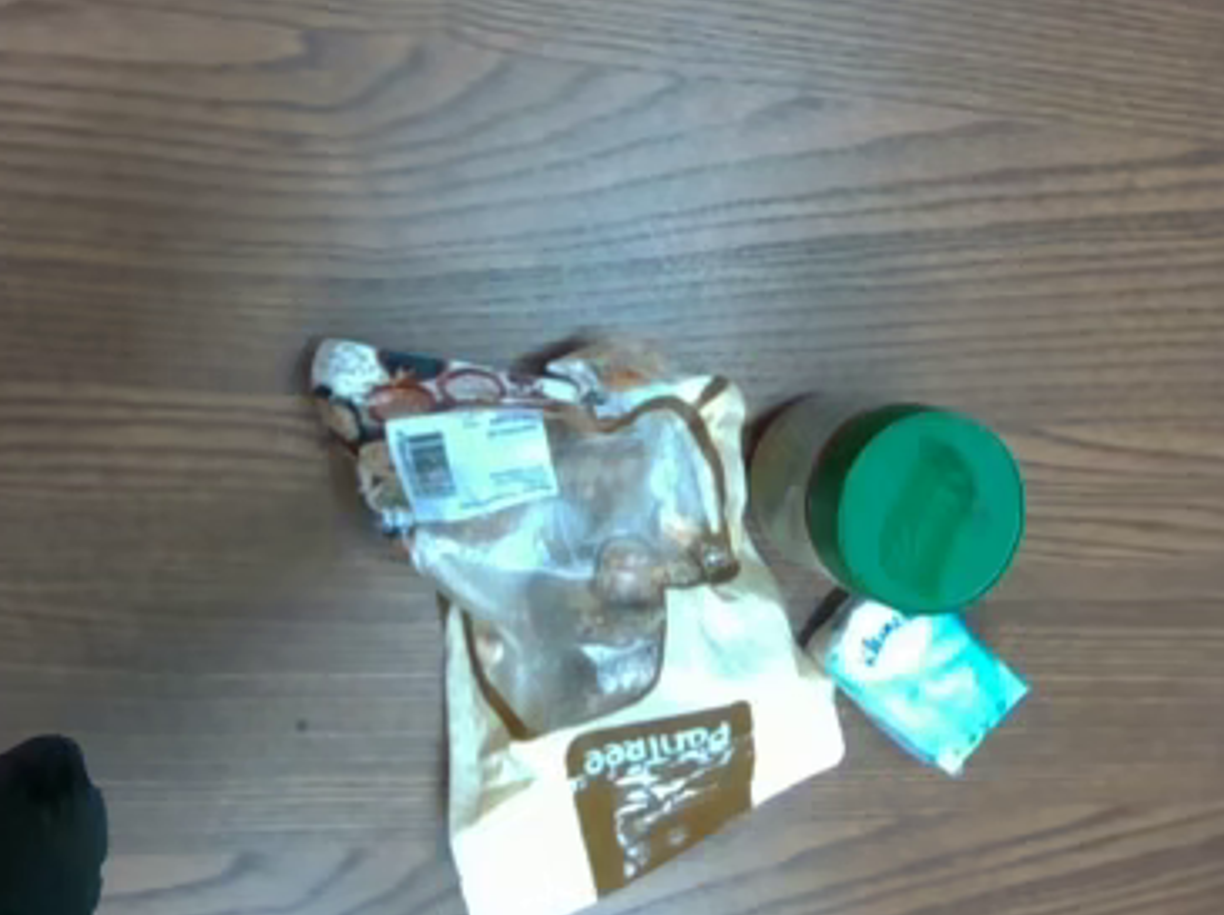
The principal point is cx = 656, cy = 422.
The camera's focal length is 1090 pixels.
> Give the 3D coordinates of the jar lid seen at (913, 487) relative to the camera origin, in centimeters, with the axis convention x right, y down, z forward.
(8.1, 2.0, 34.1)
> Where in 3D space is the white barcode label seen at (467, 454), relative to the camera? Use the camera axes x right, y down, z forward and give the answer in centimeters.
(-6.0, 1.0, 34.6)
